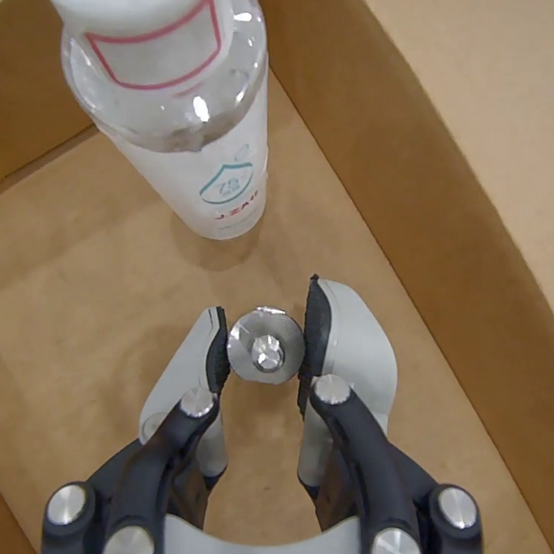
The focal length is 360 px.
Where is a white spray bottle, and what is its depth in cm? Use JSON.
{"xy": [162, 35], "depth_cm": 5.1}
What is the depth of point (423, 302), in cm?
15.1
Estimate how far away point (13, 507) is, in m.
0.153
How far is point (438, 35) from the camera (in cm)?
10.1
